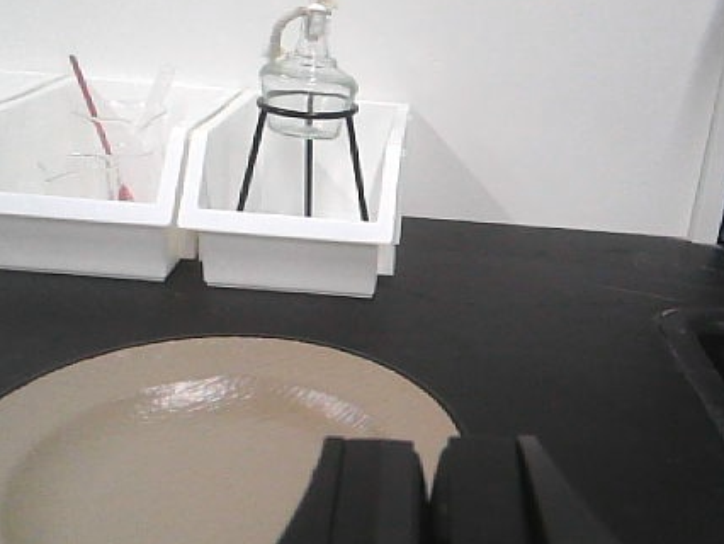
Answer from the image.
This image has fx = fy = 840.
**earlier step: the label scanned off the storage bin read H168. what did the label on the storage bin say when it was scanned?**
the label read H168.

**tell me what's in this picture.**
a gripper is over a black counter with a beige plate on it, and behind that are white bins holding glassware and a glass burner on a black tripod stand.

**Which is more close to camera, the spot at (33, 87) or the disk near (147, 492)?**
disk near (147, 492)

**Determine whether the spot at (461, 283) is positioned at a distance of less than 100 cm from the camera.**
yes

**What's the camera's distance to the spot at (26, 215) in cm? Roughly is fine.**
63

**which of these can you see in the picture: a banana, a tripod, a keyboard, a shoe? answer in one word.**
tripod

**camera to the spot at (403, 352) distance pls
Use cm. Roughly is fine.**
57

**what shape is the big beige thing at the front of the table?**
it's round, like a plate.

